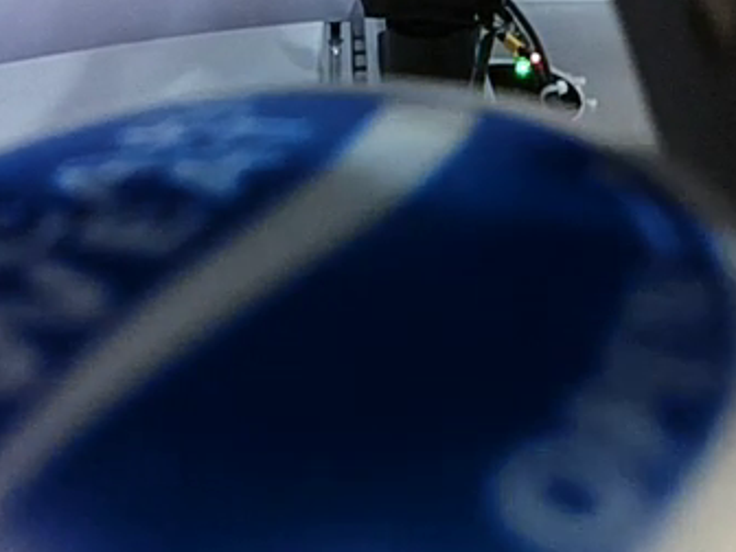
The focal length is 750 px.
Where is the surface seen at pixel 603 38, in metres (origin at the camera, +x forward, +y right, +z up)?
(0.567, 0.191, 0.195)

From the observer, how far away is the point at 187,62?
581 millimetres

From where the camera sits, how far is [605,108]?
0.495 metres

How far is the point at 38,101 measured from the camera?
56.1 cm

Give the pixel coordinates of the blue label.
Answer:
[246, 452]

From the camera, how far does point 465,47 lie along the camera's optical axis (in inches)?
17.87

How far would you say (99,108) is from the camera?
54.3 cm

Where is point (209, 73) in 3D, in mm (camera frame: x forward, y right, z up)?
(566, -127, 159)

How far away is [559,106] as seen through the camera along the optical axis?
500mm

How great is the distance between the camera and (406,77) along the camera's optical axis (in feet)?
1.547

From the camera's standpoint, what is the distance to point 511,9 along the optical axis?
56.3cm
